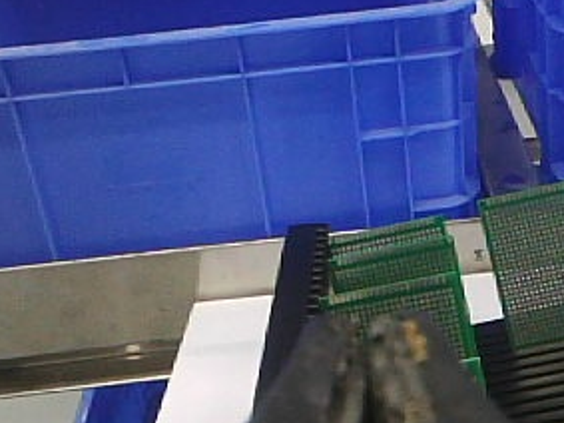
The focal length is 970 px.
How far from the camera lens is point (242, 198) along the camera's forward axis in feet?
2.038

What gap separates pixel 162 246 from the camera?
0.640 metres

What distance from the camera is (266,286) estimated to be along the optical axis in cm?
63.9

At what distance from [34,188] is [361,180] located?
201 mm

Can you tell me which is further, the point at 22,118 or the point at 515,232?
the point at 22,118

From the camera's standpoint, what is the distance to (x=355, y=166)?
607 millimetres

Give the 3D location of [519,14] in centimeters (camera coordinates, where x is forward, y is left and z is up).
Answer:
(69.8, -17.3, 14.4)

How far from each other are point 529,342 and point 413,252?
79mm

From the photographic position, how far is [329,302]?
41.2 cm

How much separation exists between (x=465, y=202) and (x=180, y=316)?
20.0 cm

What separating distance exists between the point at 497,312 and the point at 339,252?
0.138 meters

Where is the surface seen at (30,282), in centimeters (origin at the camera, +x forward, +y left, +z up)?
(64.3, 15.8, -4.4)

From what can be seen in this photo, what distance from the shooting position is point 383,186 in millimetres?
613

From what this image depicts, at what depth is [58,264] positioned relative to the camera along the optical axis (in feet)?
2.088

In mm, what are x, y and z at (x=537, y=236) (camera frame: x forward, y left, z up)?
(471, -125, -12)

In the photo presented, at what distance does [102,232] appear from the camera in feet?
2.086

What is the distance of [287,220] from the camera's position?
24.72 inches

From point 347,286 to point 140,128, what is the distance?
8.06 inches

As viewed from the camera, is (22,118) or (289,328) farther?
(22,118)

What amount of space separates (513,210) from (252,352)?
0.179 meters

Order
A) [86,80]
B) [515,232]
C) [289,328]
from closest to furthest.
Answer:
[289,328]
[515,232]
[86,80]

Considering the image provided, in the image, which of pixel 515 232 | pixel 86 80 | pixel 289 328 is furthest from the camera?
pixel 86 80
